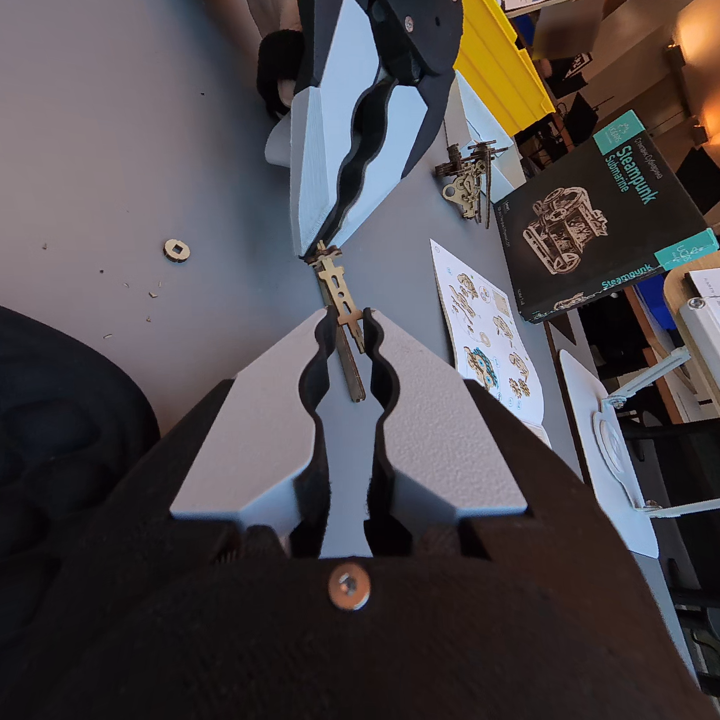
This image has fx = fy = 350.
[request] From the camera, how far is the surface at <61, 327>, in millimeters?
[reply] The camera is separated from the surface at <61, 327> by 115 mm.
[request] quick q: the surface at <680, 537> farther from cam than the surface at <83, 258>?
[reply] Yes
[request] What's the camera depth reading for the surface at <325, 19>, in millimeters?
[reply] The surface at <325, 19> is at a depth of 126 mm.
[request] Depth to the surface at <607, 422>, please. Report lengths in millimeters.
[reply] From the lens, the surface at <607, 422> is about 454 mm away.
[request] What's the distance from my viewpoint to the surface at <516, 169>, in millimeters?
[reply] Measured from the camera, the surface at <516, 169> is 576 mm away.
